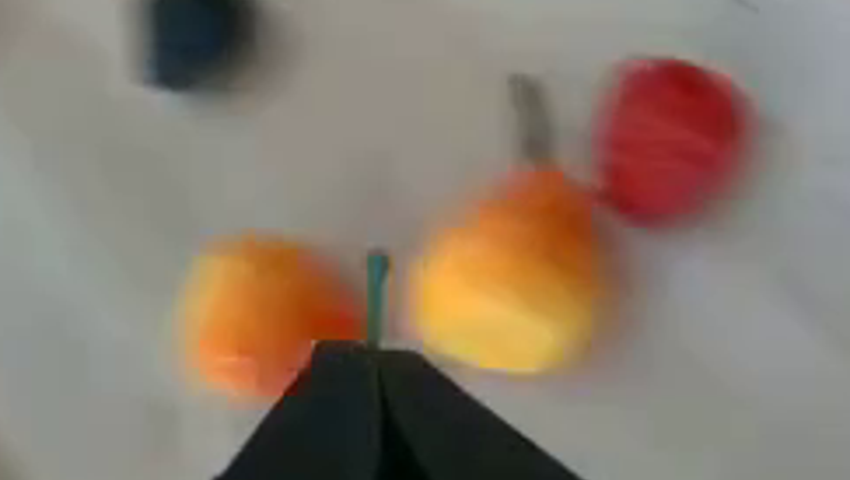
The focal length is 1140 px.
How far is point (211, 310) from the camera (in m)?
0.20
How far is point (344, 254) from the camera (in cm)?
21.5
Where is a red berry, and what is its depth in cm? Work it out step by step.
Position in the image: (680, 117)
Edge pixels: (675, 61), (675, 218)
Apparent size = 218 - 61 = 157 px
Actual size ~ 2.4 cm
Depth = focal length * actual size / apparent size = 1140 * 2.4 / 157 = 17.4 cm
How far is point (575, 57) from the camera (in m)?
0.20
